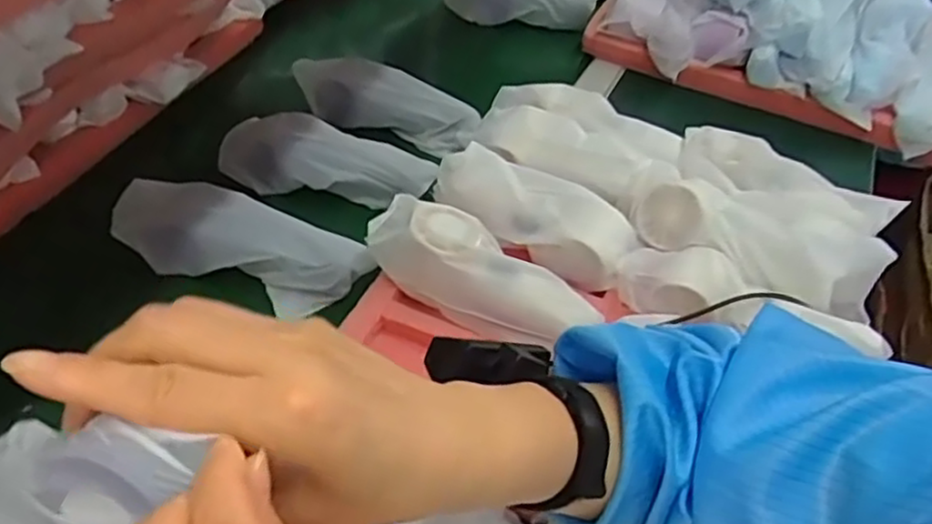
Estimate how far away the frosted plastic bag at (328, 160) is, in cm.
62.4
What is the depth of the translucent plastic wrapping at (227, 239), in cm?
55.0
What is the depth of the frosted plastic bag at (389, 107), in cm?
70.2
